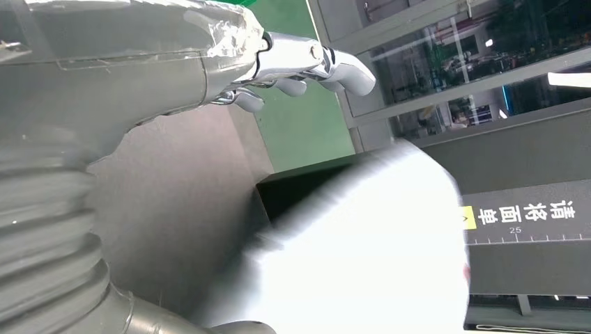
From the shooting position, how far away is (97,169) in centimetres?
19.7
